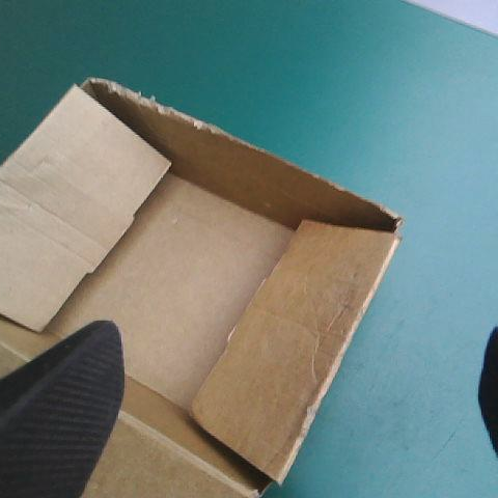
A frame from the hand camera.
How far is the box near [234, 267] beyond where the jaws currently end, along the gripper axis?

It's 316 mm.

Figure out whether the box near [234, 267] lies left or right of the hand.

Hmm, left.

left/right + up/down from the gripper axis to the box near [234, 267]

It's 59 mm to the left and 126 mm down.

